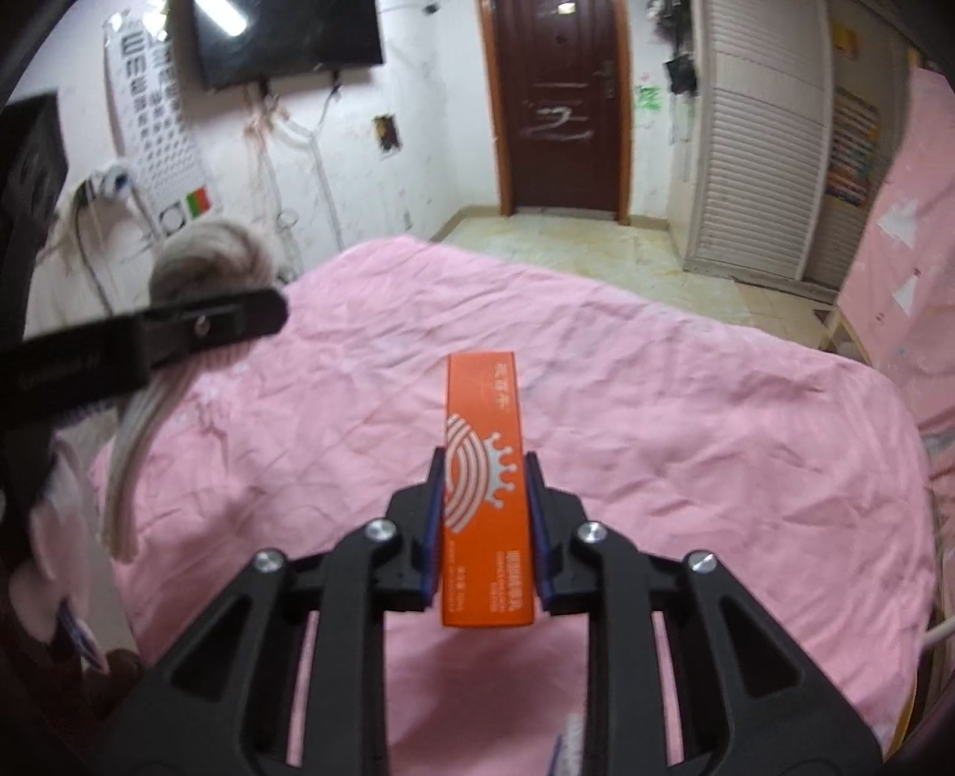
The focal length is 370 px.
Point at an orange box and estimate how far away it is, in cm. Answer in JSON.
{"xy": [485, 496], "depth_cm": 9.5}
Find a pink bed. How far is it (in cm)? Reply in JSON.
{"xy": [687, 430], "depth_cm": 16.8}
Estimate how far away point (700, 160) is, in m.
1.314
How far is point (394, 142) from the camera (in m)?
1.539
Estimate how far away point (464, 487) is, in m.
0.096
